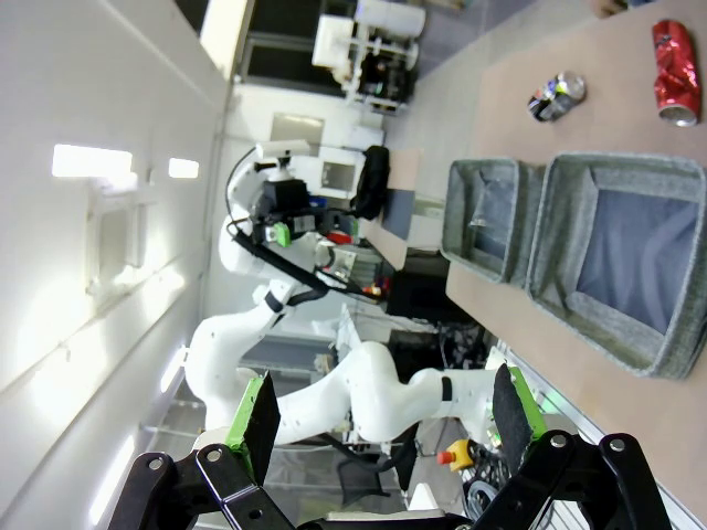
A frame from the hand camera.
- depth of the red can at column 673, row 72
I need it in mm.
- 316 mm
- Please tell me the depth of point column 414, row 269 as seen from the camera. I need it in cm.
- 198.4 cm
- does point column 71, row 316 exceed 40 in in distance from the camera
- yes
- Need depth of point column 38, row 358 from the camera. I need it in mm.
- 1784 mm
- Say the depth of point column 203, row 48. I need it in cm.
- 398.2 cm
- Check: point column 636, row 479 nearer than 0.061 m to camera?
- no
